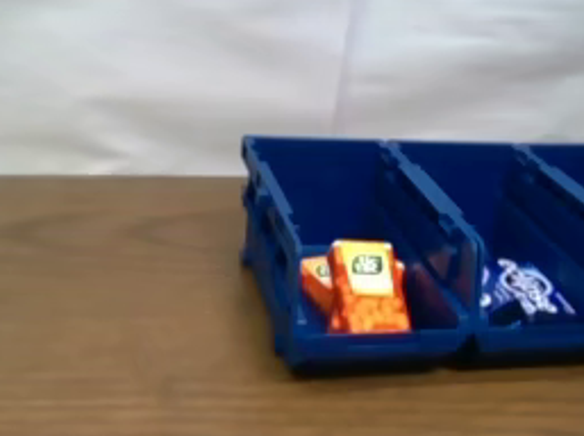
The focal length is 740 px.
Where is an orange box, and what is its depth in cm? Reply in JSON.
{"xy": [369, 273], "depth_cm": 41.3}
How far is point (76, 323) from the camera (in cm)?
43.0
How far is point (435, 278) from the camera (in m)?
0.42
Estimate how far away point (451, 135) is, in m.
0.65
